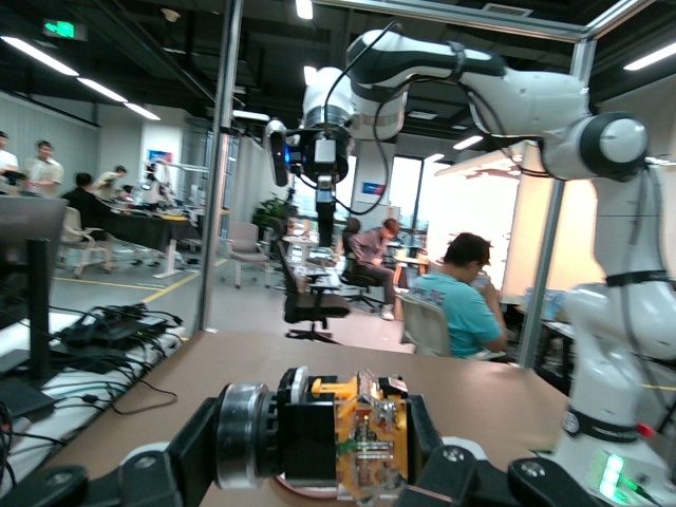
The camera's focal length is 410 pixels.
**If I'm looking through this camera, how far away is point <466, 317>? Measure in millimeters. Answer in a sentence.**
I'd say 1769 millimetres.

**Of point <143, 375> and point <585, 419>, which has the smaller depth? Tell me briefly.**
Point <585, 419>, by the look of it.

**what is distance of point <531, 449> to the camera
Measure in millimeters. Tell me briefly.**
Depth: 911 millimetres.

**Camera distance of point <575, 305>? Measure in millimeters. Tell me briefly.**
About 803 millimetres from the camera.

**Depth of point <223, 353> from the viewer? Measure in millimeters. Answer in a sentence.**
The camera is 1268 millimetres from point <223, 353>.

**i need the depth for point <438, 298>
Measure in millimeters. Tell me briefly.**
Depth: 1855 millimetres.

